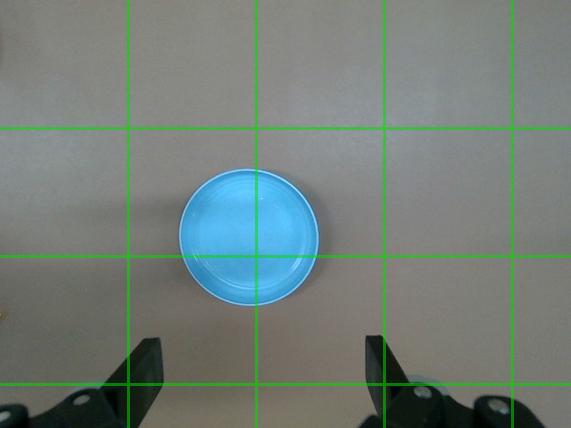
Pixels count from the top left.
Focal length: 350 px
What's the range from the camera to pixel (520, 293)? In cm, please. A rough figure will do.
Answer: 51
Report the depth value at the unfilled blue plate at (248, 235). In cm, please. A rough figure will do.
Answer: 51
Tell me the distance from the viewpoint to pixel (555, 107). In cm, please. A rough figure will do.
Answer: 47
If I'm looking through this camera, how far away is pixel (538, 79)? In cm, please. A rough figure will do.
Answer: 46
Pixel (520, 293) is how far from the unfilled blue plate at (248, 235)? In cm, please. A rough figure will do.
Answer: 41
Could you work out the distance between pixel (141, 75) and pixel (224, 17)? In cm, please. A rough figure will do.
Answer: 14
